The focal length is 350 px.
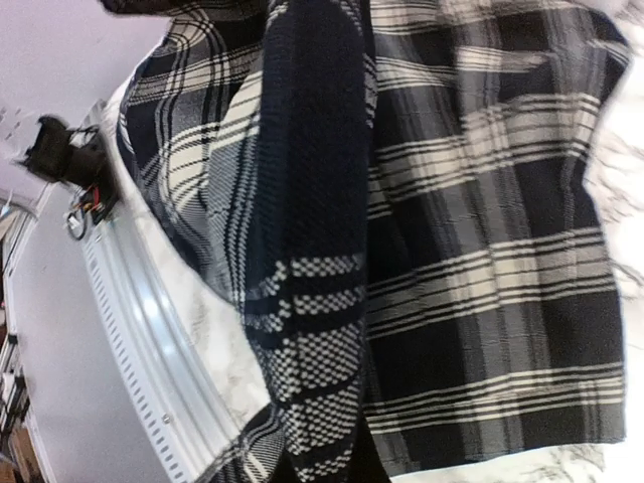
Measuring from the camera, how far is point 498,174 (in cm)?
19.6

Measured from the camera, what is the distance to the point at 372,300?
0.229 metres

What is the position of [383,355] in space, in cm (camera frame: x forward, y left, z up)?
(21.8, -4.6, -7.7)

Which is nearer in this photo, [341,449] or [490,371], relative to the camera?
[341,449]

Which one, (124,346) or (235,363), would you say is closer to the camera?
(235,363)

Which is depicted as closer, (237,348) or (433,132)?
(433,132)

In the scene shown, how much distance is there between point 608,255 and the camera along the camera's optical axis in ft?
0.522

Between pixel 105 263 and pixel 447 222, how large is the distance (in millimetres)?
426

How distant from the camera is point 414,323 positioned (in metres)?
0.214

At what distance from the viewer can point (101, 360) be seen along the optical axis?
0.380m

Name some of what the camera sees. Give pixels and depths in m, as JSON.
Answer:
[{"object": "skirt", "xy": [483, 253], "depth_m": 0.200}]

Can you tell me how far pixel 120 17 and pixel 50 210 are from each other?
0.402 meters

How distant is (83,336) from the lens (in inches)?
16.22

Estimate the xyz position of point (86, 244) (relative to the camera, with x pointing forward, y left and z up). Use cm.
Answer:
(45.4, 35.0, -0.8)

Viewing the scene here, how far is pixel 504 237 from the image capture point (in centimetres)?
19.4

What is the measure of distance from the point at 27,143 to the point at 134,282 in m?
0.237

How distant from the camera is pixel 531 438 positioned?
161mm

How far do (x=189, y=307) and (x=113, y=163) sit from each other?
0.298 meters
